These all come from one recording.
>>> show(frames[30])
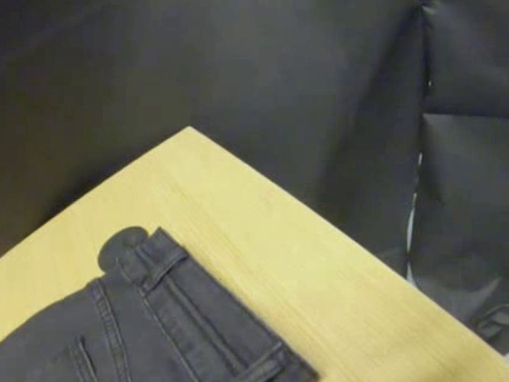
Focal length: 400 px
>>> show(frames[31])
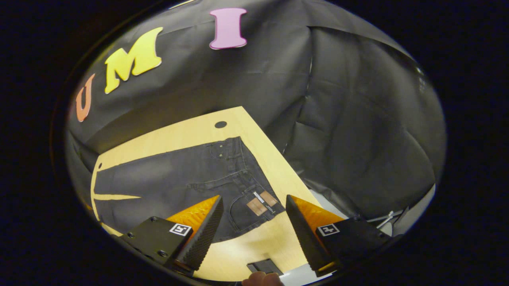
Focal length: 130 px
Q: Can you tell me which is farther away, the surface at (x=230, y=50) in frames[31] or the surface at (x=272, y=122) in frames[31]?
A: the surface at (x=272, y=122) in frames[31]
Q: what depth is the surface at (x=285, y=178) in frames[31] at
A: 32.5 centimeters
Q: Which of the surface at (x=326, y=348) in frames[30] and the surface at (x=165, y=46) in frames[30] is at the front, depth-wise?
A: the surface at (x=326, y=348) in frames[30]
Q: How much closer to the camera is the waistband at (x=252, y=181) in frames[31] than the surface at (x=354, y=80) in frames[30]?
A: 22.3 centimeters
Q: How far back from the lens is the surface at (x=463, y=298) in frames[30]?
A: 84.5 centimeters
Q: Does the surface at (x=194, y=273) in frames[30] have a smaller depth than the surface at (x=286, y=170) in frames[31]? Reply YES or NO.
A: YES
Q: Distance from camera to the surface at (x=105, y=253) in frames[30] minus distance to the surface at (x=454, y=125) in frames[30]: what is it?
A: -32.2 centimeters
